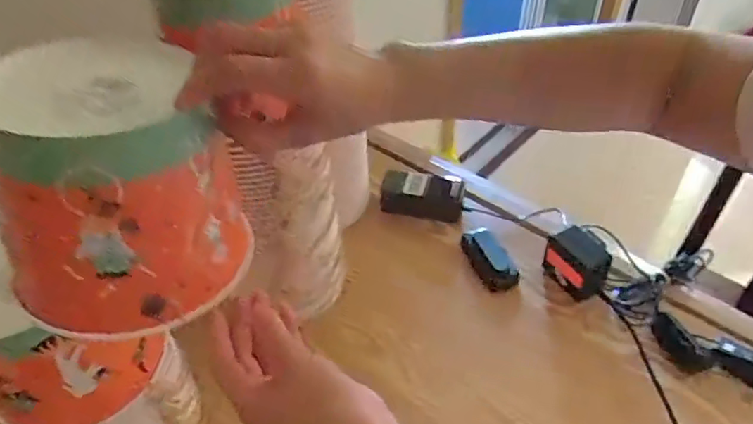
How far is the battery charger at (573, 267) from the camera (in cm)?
74.7
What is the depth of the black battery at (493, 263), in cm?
79.4
